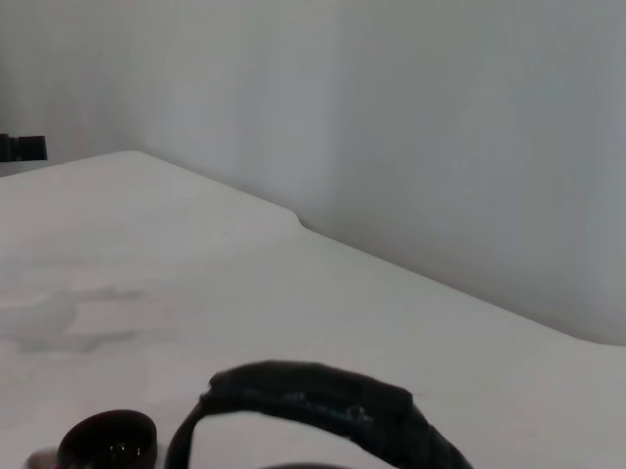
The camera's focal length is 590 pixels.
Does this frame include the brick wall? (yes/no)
No
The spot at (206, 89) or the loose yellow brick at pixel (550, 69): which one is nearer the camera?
No loose yellow brick in this image
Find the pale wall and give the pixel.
(440, 117)
